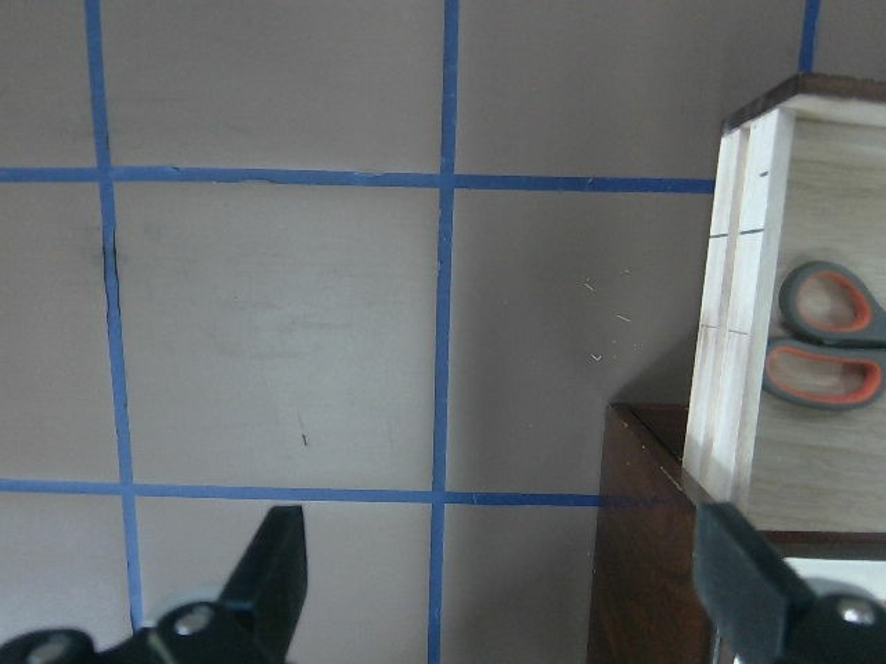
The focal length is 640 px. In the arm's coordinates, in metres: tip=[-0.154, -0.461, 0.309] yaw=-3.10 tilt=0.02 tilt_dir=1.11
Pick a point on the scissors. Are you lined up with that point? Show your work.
Scissors: pixel (832, 367)
Going straight down, the gripper lands at: (468, 357)
Error right in the picture: about 0.210 m
Error up in the picture: about 0.008 m
Picture right, in the arm's axes = (cos(yaw), sin(yaw)) = (cos(-3.10), sin(-3.10)) = (-0.999, -0.042)
Picture up, in the arm's axes = (-sin(yaw), cos(yaw)) = (0.042, -0.999)
Move = error right * picture right + error up * picture up = 0.210 * (-0.999, -0.042) + 0.008 * (0.042, -0.999) = (-0.209, -0.017) m
Target = tip + move = (-0.154, -0.461) + (-0.209, -0.017) = (-0.363, -0.478) m
Length of the move = sqrt((-0.209)^2 + (-0.017)^2) = 0.210 m
Lined up (within 0.02 m)? 0.210 >= 0.02, so no
